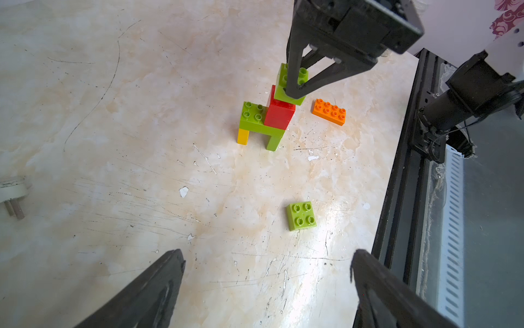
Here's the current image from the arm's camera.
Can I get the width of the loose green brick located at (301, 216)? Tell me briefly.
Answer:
0.036 meters wide.
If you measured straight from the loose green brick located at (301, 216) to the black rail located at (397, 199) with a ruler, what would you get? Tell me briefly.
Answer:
Around 0.187 meters, point to point.
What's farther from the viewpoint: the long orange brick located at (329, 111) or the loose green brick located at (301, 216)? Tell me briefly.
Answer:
Looks like the long orange brick.
